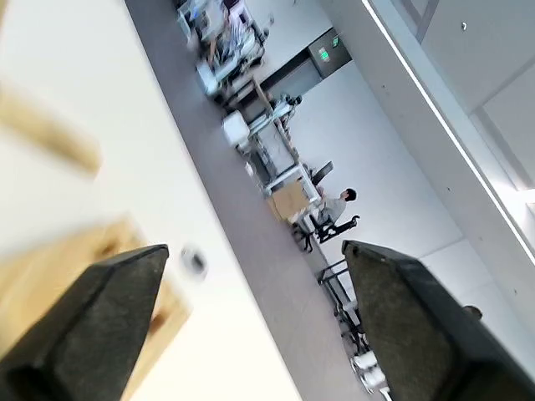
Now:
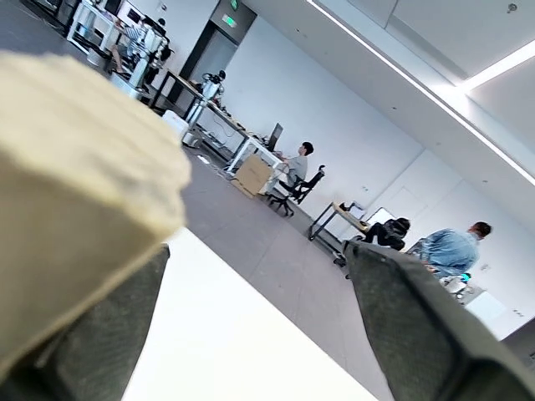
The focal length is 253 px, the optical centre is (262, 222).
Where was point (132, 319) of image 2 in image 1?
on the gripper
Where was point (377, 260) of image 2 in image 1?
on the gripper
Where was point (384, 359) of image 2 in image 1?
on the gripper
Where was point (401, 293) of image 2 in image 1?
on the gripper
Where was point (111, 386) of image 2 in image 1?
on the gripper
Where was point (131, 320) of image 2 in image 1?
on the gripper
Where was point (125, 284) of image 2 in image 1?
on the gripper
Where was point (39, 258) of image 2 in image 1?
out of view
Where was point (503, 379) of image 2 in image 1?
on the gripper
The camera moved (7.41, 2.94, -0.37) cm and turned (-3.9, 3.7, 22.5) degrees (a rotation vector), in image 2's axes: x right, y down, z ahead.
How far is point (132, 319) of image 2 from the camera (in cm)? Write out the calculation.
Same point in image 1: it moves with the camera, so can't triangulate
Depth ≈ 7.2 cm
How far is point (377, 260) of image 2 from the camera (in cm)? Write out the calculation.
Same point in image 1: it moves with the camera, so can't triangulate
Depth ≈ 7.7 cm
